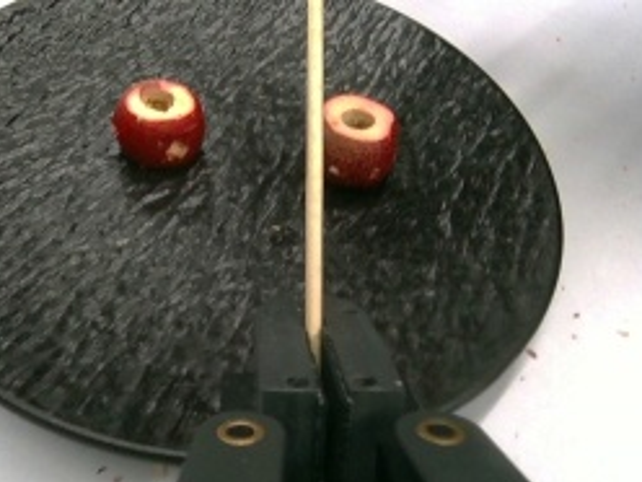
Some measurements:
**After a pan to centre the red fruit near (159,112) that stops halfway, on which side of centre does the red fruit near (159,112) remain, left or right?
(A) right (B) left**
(B) left

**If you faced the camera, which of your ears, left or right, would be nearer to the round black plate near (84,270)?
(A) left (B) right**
(B) right

